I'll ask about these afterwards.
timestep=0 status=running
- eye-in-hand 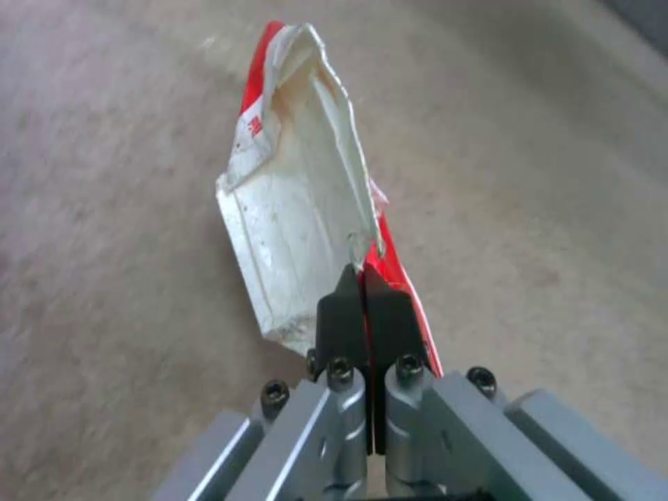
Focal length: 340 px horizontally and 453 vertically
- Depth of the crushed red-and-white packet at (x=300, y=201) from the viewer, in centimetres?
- That's 15.7 centimetres.
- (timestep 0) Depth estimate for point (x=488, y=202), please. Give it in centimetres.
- It's 29.2 centimetres away.
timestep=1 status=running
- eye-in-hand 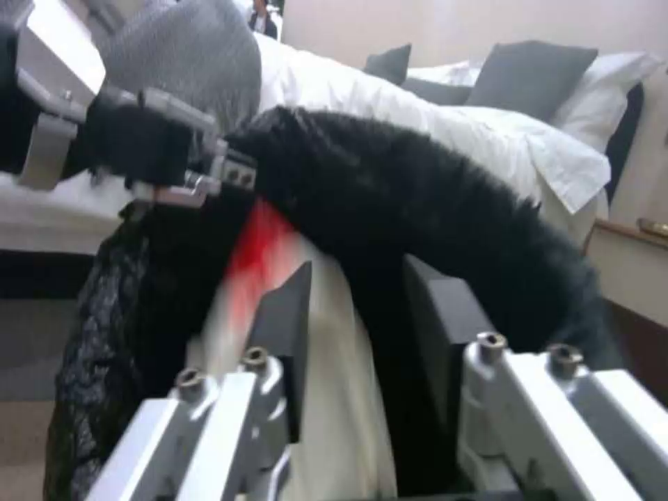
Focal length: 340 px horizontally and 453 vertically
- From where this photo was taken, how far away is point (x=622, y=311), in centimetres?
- Approximately 100.8 centimetres.
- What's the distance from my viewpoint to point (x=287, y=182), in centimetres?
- Roughly 24.5 centimetres.
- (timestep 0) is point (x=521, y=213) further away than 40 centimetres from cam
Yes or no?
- no
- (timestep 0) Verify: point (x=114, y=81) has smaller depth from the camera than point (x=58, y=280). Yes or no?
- no
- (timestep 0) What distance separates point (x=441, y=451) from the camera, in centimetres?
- It's 7.8 centimetres away.
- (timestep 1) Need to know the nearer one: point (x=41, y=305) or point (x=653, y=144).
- Point (x=41, y=305) is nearer the lens.
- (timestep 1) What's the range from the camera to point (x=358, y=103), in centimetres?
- The camera is 64.0 centimetres from point (x=358, y=103).
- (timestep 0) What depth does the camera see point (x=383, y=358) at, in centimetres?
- Its depth is about 9.5 centimetres.
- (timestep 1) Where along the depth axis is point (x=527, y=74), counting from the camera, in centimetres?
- It's about 122.9 centimetres away.
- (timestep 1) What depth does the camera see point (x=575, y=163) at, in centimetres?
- Looks like 88.9 centimetres.
